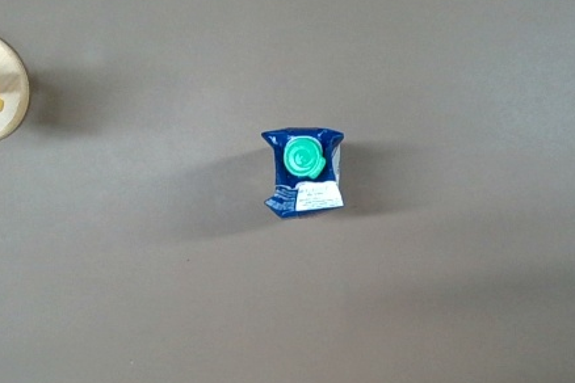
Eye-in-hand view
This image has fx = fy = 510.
In reality, the green cap at pixel 305,160 is 3 cm wide.
The range from the camera to the green cap at pixel 305,160 is 41 cm.
